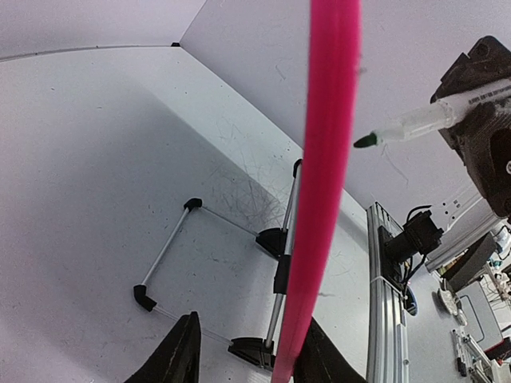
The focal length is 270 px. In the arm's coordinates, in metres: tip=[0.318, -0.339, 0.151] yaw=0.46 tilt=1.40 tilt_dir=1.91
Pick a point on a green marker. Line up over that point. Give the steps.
Green marker: pixel (415, 123)
Spot straight below the gripper: (143, 375)
Offset right in the picture ≈ 0.001 m
Offset up in the picture ≈ 0.024 m
Picture right, in the arm's axes = (cos(yaw), sin(yaw)) = (cos(0.46), sin(0.46)) = (0.896, 0.444)
Picture up, in the arm's axes = (-sin(yaw), cos(yaw)) = (-0.444, 0.896)
Move = offset right × picture right + offset up × picture up = 0.001 × (0.896, 0.444) + 0.024 × (-0.444, 0.896) = (-0.010, 0.022) m
Goal = tip + move = (0.318, -0.339) + (-0.010, 0.022) = (0.308, -0.317) m
Distance to move = √((-0.010)² + 0.022²) = 0.024 m
Lined up to begin with (within 0.02 m)? 0.024 ≥ 0.02, so no
